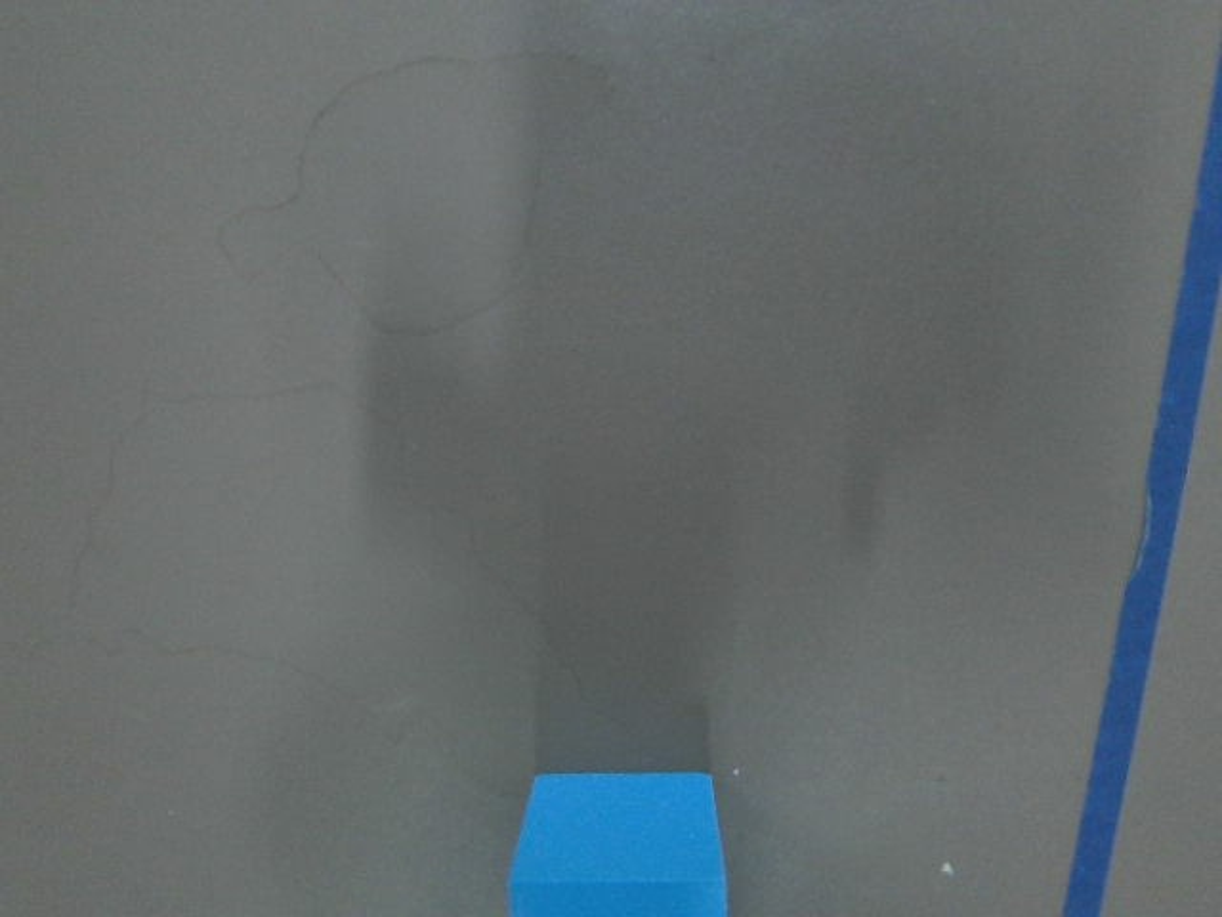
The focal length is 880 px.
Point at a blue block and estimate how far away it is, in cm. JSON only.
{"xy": [613, 845], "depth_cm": 20.3}
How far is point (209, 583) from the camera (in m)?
0.24
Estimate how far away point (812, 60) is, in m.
0.22
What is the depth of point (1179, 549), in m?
0.23
